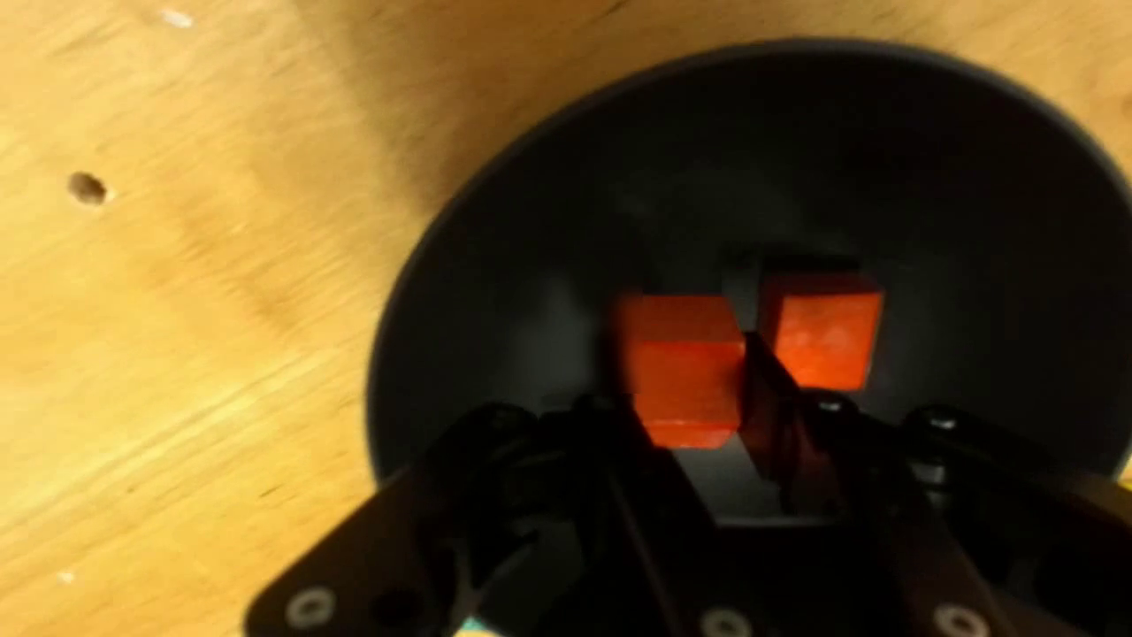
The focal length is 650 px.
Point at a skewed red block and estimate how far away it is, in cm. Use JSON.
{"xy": [682, 337], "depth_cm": 15.5}
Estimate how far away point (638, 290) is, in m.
0.195
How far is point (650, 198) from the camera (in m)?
0.181
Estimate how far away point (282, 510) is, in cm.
23.4
